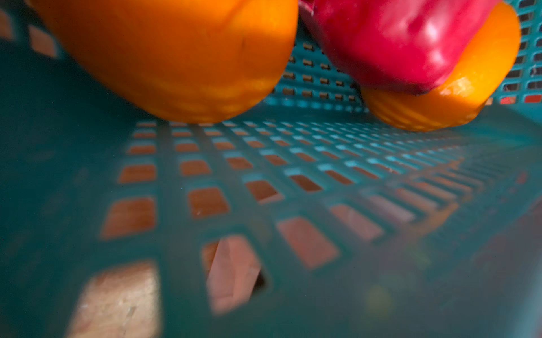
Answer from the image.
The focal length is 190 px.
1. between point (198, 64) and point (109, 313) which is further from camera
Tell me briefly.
Between point (109, 313) and point (198, 64), the one that lies farther from the camera is point (109, 313).
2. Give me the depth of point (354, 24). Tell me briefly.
The estimated depth of point (354, 24) from the camera is 7.3 cm.
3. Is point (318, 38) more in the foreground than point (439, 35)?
no
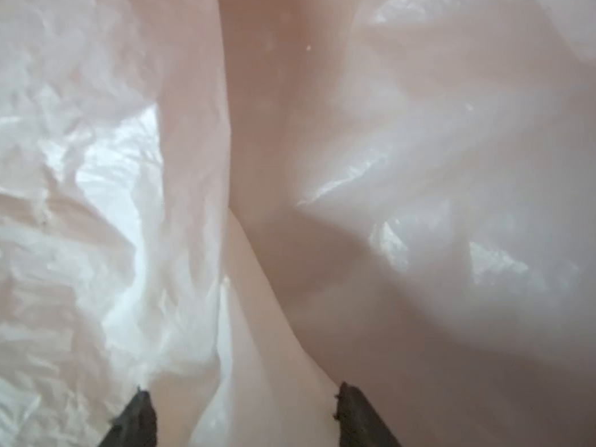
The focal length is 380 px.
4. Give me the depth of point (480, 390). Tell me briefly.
The estimated depth of point (480, 390) from the camera is 12.3 cm.
